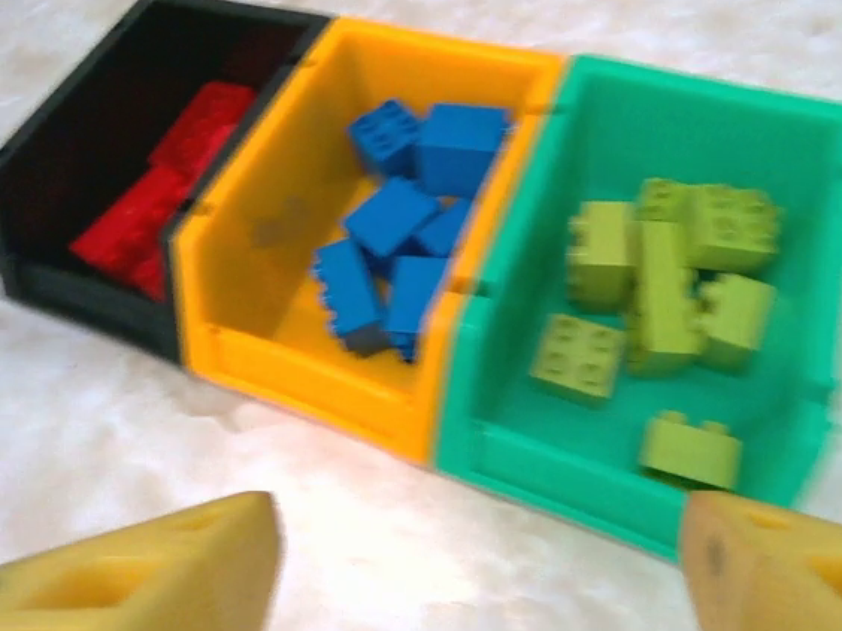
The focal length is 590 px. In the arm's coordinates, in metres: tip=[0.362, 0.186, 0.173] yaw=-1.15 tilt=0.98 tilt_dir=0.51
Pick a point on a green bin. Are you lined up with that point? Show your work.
Green bin: at (568, 460)
Spot straight below the gripper: (532, 588)
Offset right in the image ≈ 0.016 m
Offset up in the image ≈ 0.039 m
Image right, in the arm's axes = (cos(yaw), sin(yaw)) = (cos(-1.15), sin(-1.15)) = (0.408, -0.913)
Image up, in the arm's axes = (-sin(yaw), cos(yaw)) = (0.913, 0.408)
Move = offset right × image right + offset up × image up = 0.016 × (0.408, -0.913) + 0.039 × (0.913, 0.408) = (0.042, 0.001) m
Goal = tip + move = (0.362, 0.186) + (0.042, 0.001) = (0.404, 0.187) m
Length of the move = √(0.042² + 0.001²) = 0.042 m
Lined up (within 0.02 m)? 0.042 ≥ 0.02, so no
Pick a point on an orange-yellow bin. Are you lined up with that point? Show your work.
Orange-yellow bin: at (299, 369)
Spot straight below the gripper: (532, 588)
Offset right in the image ≈ -0.090 m
Offset up in the image ≈ 0.080 m
Image right, in the arm's axes = (cos(yaw), sin(yaw)) = (cos(-1.15), sin(-1.15)) = (0.408, -0.913)
Image up, in the arm's axes = (-sin(yaw), cos(yaw)) = (0.913, 0.408)
Move = offset right × image right + offset up × image up = -0.090 × (0.408, -0.913) + 0.080 × (0.913, 0.408) = (0.036, 0.115) m
Goal = tip + move = (0.362, 0.186) + (0.036, 0.115) = (0.398, 0.301) m
Length of the move = √(0.036² + 0.115²) = 0.121 m
Lined up (within 0.02 m)? 0.121 ≥ 0.02, so no
